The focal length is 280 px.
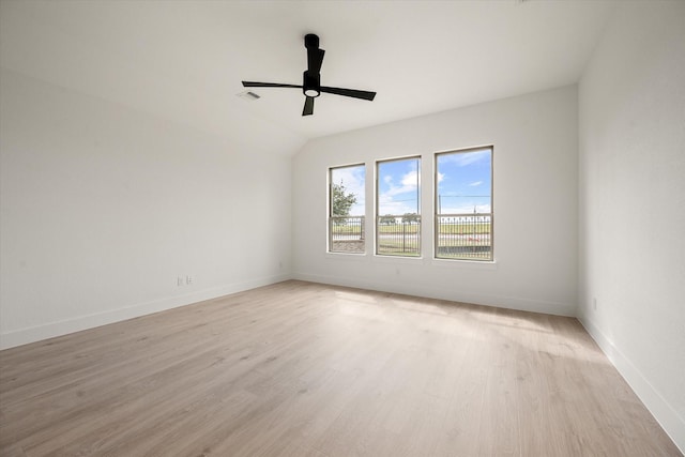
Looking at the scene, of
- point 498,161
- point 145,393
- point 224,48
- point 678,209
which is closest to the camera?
point 678,209

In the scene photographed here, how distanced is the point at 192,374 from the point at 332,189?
4271 millimetres

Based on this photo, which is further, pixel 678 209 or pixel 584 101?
pixel 584 101

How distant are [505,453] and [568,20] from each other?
3.42m

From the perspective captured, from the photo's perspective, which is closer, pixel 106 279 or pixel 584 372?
pixel 584 372

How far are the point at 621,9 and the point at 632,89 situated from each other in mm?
784

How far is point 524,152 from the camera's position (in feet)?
12.7

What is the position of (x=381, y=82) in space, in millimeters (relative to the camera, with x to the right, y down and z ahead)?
(501, -1866, 3562)

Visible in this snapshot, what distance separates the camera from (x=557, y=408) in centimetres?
178

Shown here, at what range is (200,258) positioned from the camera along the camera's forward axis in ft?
14.6

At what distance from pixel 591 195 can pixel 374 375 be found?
302cm

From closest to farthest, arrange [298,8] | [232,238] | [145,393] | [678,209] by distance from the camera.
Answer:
[678,209] < [145,393] < [298,8] < [232,238]

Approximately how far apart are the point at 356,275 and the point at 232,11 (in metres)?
4.21

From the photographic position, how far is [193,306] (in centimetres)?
411

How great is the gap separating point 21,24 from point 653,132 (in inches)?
196

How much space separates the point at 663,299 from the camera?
167cm

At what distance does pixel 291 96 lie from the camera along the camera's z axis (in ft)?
13.1

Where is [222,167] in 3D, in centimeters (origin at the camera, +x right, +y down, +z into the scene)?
(-207, -105, 477)

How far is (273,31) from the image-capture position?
8.59 ft

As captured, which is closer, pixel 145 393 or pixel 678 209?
pixel 678 209

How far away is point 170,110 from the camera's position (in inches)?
152

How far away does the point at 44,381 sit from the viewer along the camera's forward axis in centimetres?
213

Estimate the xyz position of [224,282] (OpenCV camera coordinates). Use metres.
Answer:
(-2.04, 0.92, 4.79)
